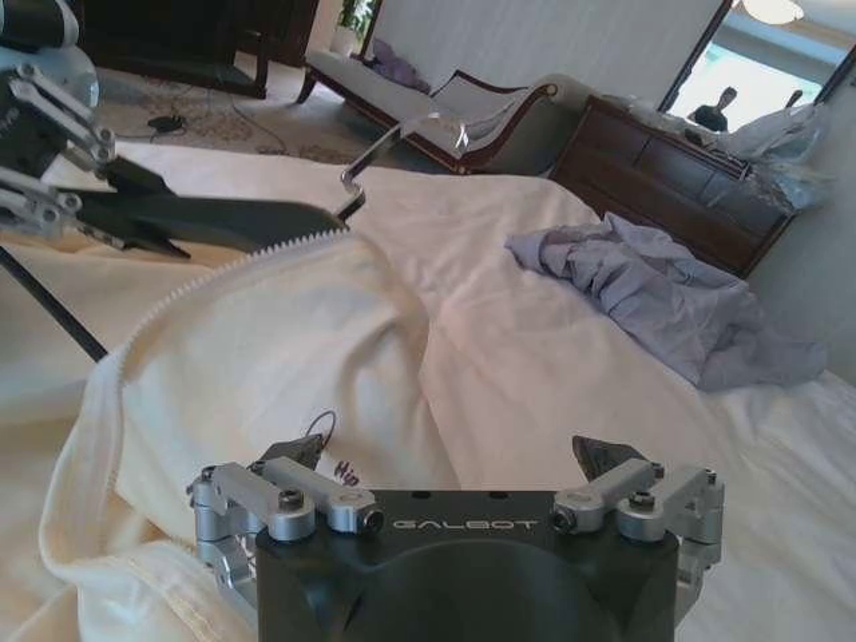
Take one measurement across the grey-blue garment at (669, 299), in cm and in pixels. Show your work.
True span ≈ 51.6 cm
Opposite edges: (564, 226), (791, 383)
Span in the image = √((791 - 564)² + (383 - 226)²) = 276 px
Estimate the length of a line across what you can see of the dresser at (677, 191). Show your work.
True span ≈ 112.2 cm
Opposite edges: (568, 142), (777, 236)
Span in the image = √((777 - 568)² + (236 - 142)²) = 229 px
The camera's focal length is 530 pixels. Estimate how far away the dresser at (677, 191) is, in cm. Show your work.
Depth = focal length · true span / span in the image = 530 · 112.2 / 229 = 259.7 cm
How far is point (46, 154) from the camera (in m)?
0.290
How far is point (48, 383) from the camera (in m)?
0.297
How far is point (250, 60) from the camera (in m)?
3.818
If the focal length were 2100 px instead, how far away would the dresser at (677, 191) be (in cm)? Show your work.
Depth = focal length · true span / span in the image = 2100 · 112.2 / 229 = 1028.9 cm
